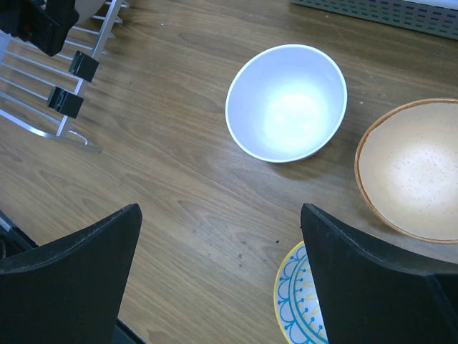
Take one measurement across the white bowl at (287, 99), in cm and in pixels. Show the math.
Actual size ≈ 11.6 cm
Edge pixels: (241, 148), (330, 58)
Apparent size = sqrt((330 - 241)^2 + (148 - 58)^2) = 127 px
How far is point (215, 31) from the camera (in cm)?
38.1
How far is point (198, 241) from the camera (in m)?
0.351
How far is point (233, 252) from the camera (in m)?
0.332
